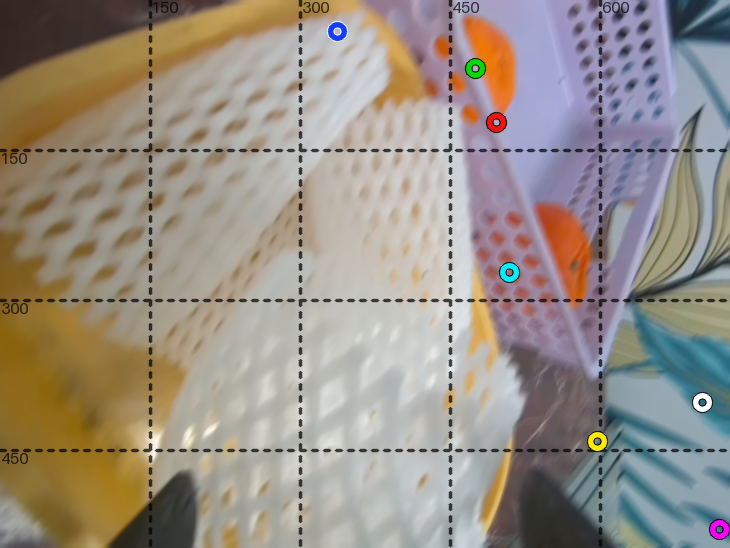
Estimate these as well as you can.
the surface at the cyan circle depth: 247 millimetres.
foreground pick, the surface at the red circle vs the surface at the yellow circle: The surface at the red circle.
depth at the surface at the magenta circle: 533 millimetres.
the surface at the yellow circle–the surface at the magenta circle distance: 176 millimetres.
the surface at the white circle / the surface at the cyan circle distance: 449 millimetres.
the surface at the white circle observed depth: 520 millimetres.
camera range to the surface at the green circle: 156 millimetres.
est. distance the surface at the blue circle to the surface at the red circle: 87 millimetres.
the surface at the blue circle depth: 108 millimetres.
